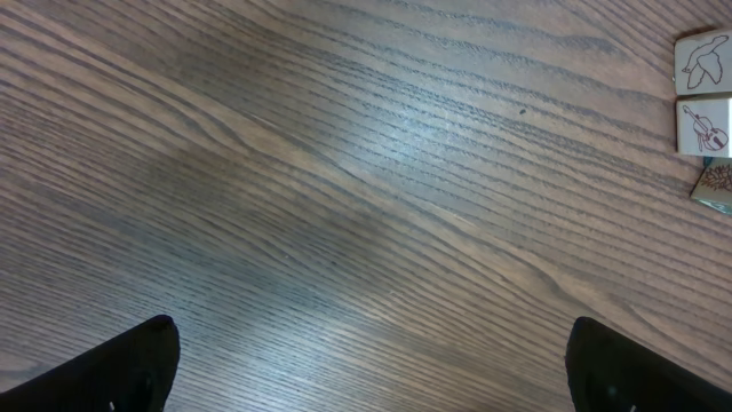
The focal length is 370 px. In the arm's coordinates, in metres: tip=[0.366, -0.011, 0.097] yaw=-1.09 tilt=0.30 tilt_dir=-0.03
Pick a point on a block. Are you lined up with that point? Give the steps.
Block: pixel (702, 50)
Where the gripper would land: (335, 231)
Gap right in the image ≈ 0.185 m
Gap up in the image ≈ 0.094 m
Image right, in the arm's axes = (cos(yaw), sin(yaw)) = (cos(-1.09), sin(-1.09)) = (0.462, -0.887)
Image up, in the arm's axes = (-sin(yaw), cos(yaw)) = (0.887, 0.462)
Move = gap right · image right + gap up · image up = 0.185 · (0.462, -0.887) + 0.094 · (0.887, 0.462) = (0.169, -0.121) m
Target = tip + move = (0.366, -0.011) + (0.169, -0.121) = (0.535, -0.132) m
Distance to move = √(0.169² + (-0.121)²) = 0.208 m
Lined up (within 0.02 m)? 0.208 ≥ 0.02, so no
